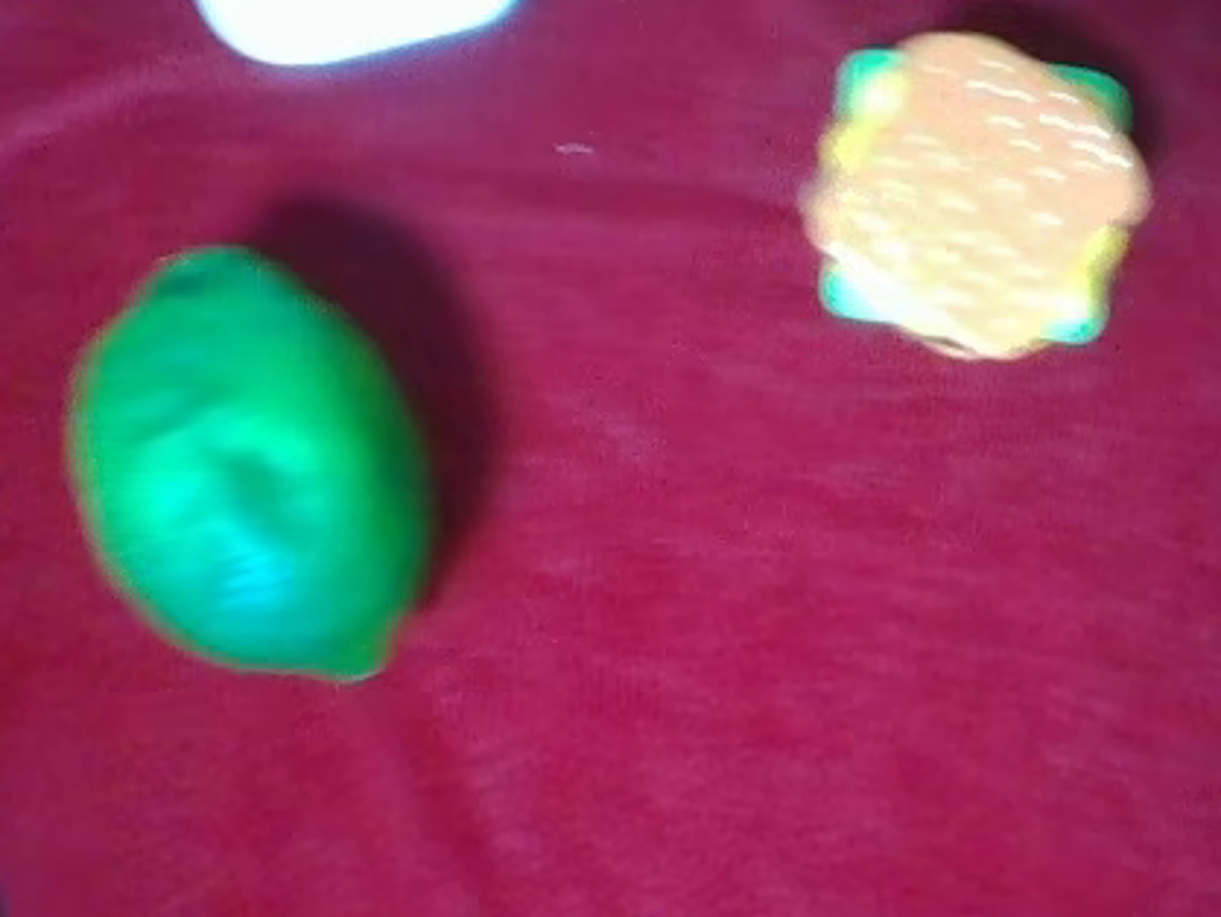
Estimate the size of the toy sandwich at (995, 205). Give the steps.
Actual span: about 6.1 cm
Edge pixels: (822, 149), (1122, 246)
Span in pixels = sqrt((1122 - 822)^2 + (246 - 149)^2) = 315 px
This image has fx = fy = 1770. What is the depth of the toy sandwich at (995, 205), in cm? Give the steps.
Depth = focal length * actual span / span in pixels = 1770 * 6.1 / 315 = 34.3 cm
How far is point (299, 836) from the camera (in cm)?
38.7
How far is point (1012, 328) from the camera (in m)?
0.343
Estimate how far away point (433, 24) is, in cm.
35.1
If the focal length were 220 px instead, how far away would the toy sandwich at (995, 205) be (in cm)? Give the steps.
Depth = focal length * actual span / span in pixels = 220 * 6.1 / 315 = 4.3 cm
